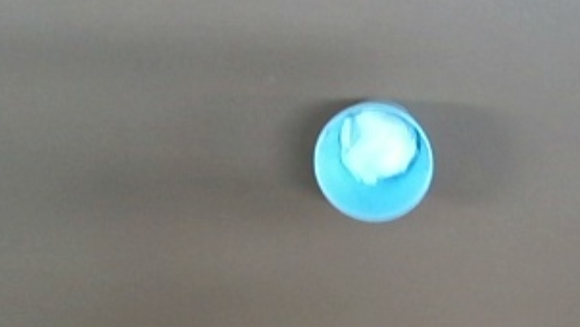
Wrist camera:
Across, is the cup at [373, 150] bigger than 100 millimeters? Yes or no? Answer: no
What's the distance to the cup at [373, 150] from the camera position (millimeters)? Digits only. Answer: 539
